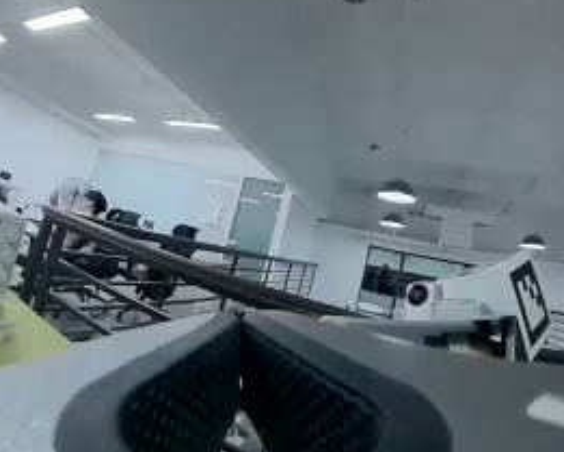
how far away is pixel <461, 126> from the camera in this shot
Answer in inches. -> 165.5 in, roughly.
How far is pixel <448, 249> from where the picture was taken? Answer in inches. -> Roughly 248.9 in from the viewpoint.
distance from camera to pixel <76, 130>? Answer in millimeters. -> Depth: 5549 mm.
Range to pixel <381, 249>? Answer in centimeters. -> Depth: 652.7 cm.
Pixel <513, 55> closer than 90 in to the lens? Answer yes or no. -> No.
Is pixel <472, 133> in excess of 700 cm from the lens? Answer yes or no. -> No.
